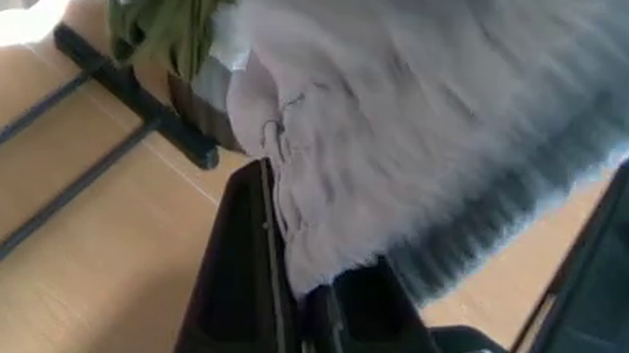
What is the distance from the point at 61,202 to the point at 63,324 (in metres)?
0.197

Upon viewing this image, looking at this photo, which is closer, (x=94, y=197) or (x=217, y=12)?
(x=217, y=12)

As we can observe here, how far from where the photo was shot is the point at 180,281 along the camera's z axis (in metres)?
0.802

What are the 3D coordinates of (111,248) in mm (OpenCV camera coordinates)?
(-318, 111, 804)

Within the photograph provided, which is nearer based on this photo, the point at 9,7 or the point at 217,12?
the point at 217,12

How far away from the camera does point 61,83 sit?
0.928 meters

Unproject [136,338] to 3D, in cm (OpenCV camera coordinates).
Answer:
(-26.0, 23.5, 74.8)

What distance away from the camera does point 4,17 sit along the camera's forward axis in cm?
90.6

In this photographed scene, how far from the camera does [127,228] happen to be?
82.5cm

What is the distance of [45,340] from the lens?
0.720 metres

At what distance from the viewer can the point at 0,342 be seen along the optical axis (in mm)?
705

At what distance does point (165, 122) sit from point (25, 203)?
0.874 feet

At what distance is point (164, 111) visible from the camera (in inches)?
36.23

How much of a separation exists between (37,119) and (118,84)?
0.152 m

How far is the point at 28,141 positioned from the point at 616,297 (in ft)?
2.796

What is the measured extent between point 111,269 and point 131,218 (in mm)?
89

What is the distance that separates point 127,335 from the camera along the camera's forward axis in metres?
0.747

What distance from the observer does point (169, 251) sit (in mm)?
822

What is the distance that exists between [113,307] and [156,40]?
1.370 ft

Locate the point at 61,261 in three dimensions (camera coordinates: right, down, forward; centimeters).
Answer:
(-38.7, 12.9, 77.7)
